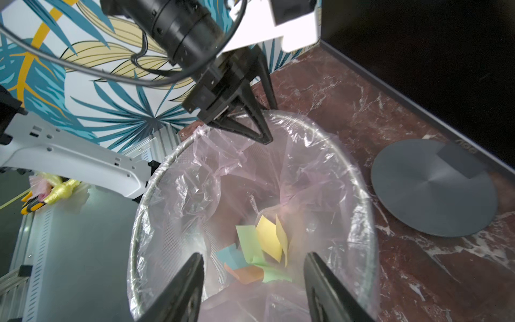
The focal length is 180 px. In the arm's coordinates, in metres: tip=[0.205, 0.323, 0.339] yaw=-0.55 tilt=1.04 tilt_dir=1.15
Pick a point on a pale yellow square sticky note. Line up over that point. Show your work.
Pale yellow square sticky note: at (267, 235)
Going straight down, the gripper lands at: (289, 276)
Gap right in the picture: about -0.030 m
Gap up in the picture: about 0.059 m
Picture right, in the arm's axes = (cos(yaw), sin(yaw)) = (cos(-0.55), sin(-0.55)) = (0.853, -0.523)
Picture up, in the arm's axes = (-sin(yaw), cos(yaw)) = (0.523, 0.853)
Move = gap right * picture right + gap up * picture up = -0.030 * (0.853, -0.523) + 0.059 * (0.523, 0.853) = (0.005, 0.066) m
Goal = tip + move = (0.205, 0.323) + (0.005, 0.066) = (0.210, 0.389) m
Length of the move = sqrt(0.005^2 + 0.066^2) = 0.066 m
Lined up before moving (within 0.02 m)? 0.066 >= 0.02, so no
